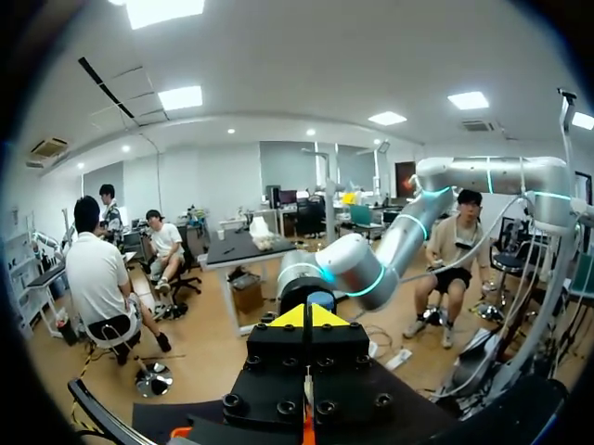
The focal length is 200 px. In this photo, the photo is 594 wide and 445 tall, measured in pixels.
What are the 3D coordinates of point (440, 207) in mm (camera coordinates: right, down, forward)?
(381, -70, 465)

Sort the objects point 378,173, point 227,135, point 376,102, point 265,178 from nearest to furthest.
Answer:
point 376,102 → point 227,135 → point 265,178 → point 378,173

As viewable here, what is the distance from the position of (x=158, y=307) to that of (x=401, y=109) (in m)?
4.844

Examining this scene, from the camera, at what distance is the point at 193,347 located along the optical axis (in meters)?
1.308

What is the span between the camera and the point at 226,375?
1077mm

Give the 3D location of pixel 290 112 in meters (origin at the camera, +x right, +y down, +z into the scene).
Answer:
(-0.302, -2.212, 3.163)

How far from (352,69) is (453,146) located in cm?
435.6

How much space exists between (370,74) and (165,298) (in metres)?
3.844

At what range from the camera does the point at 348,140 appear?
511.4 cm

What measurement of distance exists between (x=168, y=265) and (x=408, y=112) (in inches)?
178.04

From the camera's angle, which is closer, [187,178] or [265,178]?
[187,178]

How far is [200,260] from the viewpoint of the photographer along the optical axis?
287.3 centimetres

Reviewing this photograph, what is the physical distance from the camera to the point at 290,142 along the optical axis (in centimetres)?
512.5

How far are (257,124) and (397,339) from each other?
157.69 inches

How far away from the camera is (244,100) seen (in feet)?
7.883

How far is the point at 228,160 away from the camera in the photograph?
439.8cm

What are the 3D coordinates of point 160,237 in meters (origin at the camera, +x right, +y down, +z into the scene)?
(-1.742, 0.070, 1.878)

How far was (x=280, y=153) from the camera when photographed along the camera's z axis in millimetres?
5045

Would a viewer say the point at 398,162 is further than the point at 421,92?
Yes

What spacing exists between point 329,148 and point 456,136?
388.4cm

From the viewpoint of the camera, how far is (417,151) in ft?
17.492

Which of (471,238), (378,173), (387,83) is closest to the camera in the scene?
(471,238)
